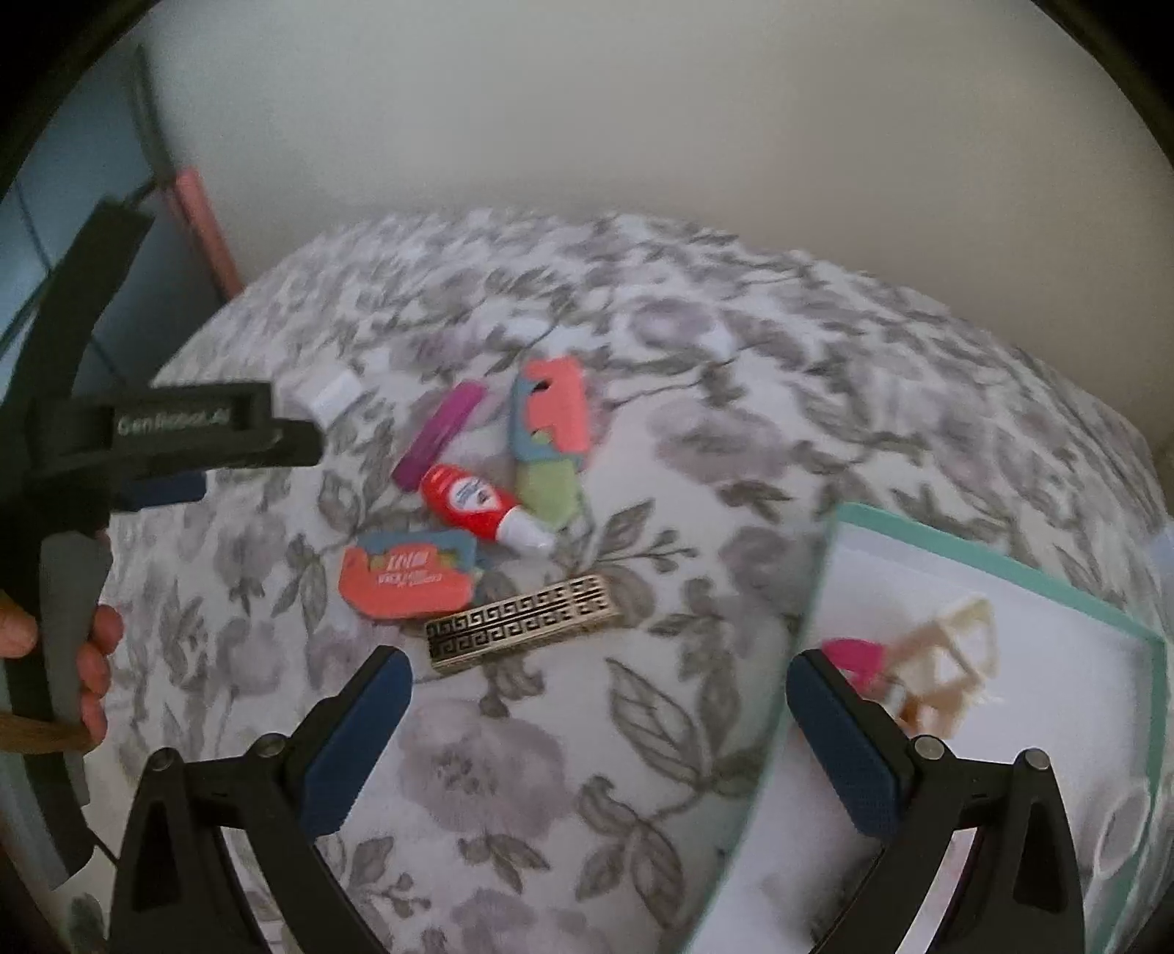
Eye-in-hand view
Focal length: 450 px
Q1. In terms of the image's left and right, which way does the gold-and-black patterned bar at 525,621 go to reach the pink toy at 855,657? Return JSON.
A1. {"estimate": "right"}

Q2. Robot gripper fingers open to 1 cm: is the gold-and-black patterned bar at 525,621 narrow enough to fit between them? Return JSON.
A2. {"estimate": false}

